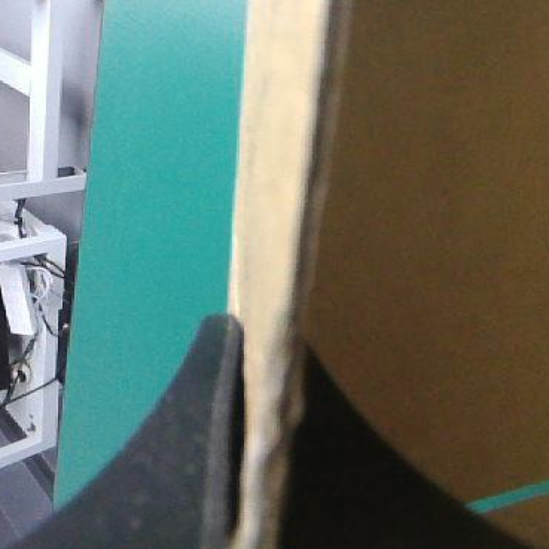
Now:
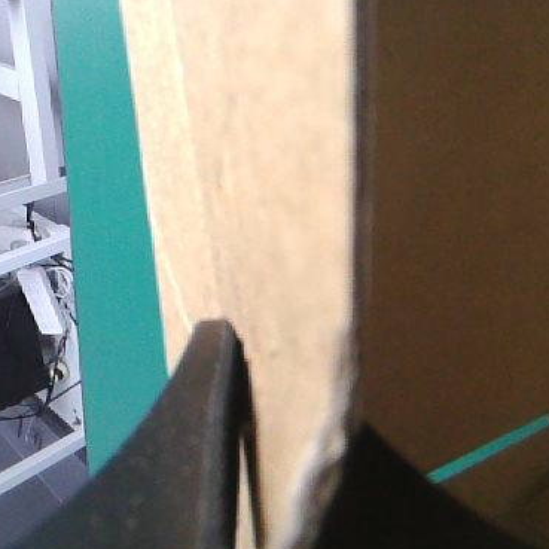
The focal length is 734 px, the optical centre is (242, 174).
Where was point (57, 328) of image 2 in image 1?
[27, 328]
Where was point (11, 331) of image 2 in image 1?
out of view
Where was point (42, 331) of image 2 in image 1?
[12, 329]
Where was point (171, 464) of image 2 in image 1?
on the gripper
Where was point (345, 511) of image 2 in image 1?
on the gripper
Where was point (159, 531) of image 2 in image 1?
on the gripper
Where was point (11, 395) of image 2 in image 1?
out of view
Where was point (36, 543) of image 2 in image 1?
on the gripper
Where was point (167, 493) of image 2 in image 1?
on the gripper
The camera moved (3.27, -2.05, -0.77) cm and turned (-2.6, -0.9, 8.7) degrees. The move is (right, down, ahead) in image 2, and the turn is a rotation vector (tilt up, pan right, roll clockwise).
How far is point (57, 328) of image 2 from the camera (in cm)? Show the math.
Same point in image 1: (27, 328)
Lens distortion: small
Without the rotation = (27, 328) rotated by (2.6, 0.9, -8.7) degrees = (64, 322)
Disparity in x = 64 - 57 = 7 px, too small to triangulate
Depth by eye ≈ 275.5 cm
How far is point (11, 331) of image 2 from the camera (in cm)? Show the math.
Same point in image 1: out of view, so can't triangulate
Depth by eye ≈ 273.9 cm
